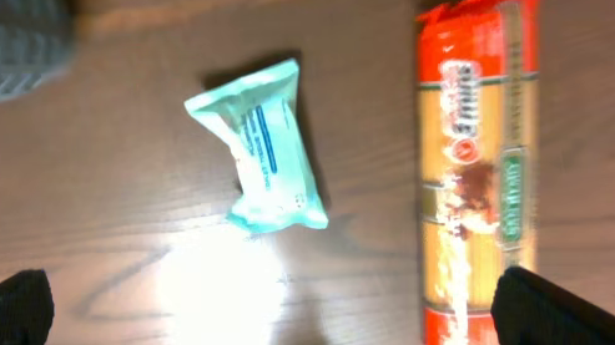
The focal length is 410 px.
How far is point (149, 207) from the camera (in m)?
0.345
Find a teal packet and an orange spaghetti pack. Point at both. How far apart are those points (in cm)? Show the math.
Teal packet: at (263, 158), depth ≈ 29.1 cm
Orange spaghetti pack: at (482, 171), depth ≈ 29.6 cm
Offset in the image plane ≈ 16.0 cm
Depth offset = 29.6 − 29.1 = 0.5 cm
Straight-line distance = √(offset in the image plane² + depth offset²) = √(16.0² + 0.5²) = 16.0 cm
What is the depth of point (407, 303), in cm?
35.4
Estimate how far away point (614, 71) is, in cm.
31.5
